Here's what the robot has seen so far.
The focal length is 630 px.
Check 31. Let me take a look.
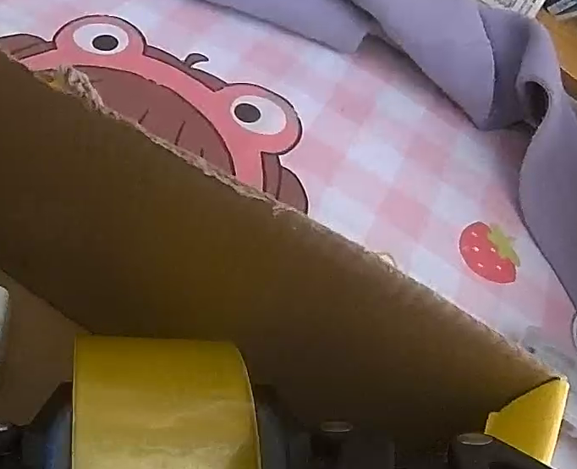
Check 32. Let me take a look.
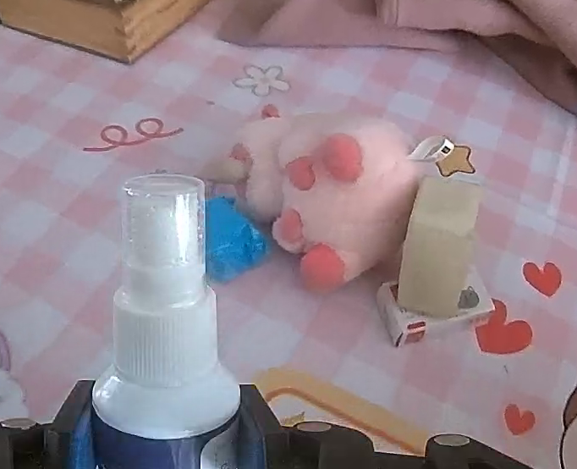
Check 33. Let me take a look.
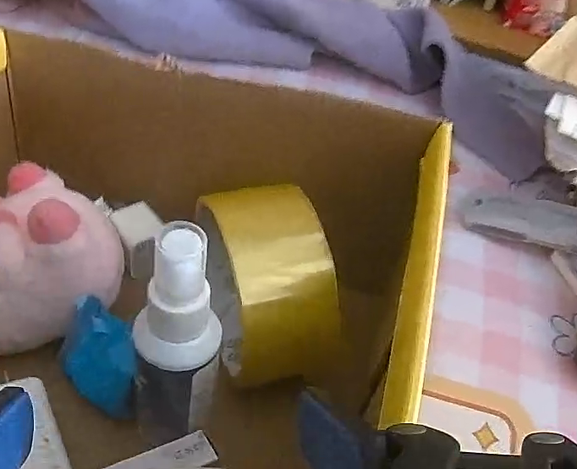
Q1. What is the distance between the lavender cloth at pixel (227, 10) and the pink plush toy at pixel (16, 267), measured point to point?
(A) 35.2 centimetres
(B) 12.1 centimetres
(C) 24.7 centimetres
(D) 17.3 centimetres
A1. (A)

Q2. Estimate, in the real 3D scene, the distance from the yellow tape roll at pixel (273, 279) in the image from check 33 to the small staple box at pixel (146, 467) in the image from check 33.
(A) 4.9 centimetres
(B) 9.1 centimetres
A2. (B)

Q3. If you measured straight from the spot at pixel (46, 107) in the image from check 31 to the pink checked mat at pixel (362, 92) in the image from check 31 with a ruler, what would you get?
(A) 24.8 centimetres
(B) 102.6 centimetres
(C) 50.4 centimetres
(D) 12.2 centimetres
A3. (A)

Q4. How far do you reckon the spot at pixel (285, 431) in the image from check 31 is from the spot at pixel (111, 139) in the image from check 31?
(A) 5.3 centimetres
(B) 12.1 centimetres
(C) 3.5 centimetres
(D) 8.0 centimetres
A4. (D)

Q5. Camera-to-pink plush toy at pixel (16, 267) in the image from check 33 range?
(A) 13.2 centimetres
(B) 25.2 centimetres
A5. (B)

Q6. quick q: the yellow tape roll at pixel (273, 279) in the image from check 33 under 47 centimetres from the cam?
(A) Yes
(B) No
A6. (A)

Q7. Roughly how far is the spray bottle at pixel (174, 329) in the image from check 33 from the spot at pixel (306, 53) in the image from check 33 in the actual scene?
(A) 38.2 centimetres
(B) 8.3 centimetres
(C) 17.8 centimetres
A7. (A)

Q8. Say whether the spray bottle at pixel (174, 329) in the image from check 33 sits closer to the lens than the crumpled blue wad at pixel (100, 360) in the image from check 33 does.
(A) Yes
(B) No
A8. (A)

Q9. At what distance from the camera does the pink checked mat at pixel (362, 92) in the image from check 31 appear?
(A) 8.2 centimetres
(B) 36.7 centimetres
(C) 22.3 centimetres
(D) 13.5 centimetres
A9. (B)

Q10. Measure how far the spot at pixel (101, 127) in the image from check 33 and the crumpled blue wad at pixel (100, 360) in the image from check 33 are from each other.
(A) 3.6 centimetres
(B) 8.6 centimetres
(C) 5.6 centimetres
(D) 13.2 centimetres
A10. (D)

